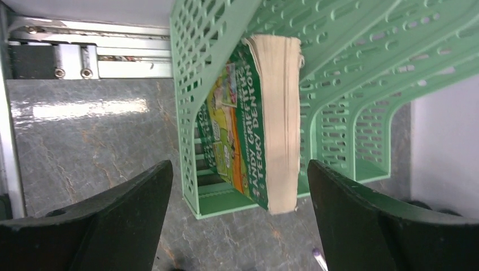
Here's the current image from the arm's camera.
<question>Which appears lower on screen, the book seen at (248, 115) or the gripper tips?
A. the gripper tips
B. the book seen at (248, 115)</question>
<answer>A</answer>
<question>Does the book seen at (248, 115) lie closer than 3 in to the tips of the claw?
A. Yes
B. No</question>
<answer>A</answer>
